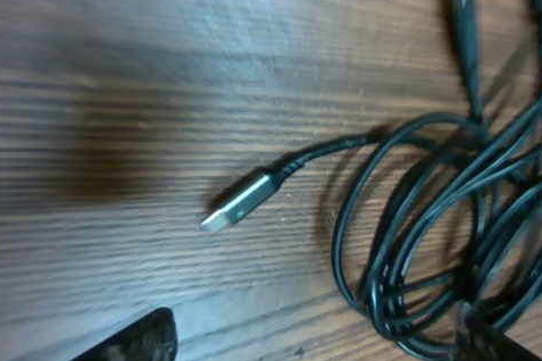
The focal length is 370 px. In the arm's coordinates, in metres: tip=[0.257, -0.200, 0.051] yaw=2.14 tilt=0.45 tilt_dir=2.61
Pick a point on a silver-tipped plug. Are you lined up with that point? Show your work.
Silver-tipped plug: at (258, 186)
Where the gripper would land: (258, 246)
Gap right in the image ≈ 0.000 m
Gap up in the image ≈ 0.026 m
Image right, in the arm's axes = (cos(yaw), sin(yaw)) = (cos(2.14), sin(2.14)) = (-0.539, 0.842)
Image up, in the arm's axes = (-sin(yaw), cos(yaw)) = (-0.842, -0.539)
Move = gap right × image right + gap up × image up = 0.000 × (-0.539, 0.842) + 0.026 × (-0.842, -0.539) = (-0.022, -0.014) m
New position = tip + move = (0.257, -0.200) + (-0.022, -0.014) = (0.235, -0.214) m
Distance to move = √((-0.022)² + (-0.014)²) = 0.026 m
Lined up (within 0.02 m)? 0.026 ≥ 0.02, so no
